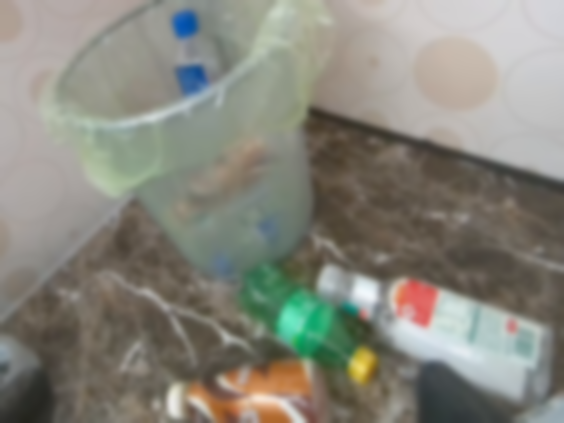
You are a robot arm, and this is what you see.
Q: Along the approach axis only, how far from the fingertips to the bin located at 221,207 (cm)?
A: 30.5
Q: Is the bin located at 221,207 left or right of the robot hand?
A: left
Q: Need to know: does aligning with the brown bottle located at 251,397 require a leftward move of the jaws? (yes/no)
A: no
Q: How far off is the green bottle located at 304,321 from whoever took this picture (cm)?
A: 38.4
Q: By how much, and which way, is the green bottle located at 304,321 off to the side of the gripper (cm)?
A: right 7.0
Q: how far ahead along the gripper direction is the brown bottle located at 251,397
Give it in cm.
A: 16.5
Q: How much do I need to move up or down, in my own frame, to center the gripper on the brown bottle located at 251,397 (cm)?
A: down 24.8
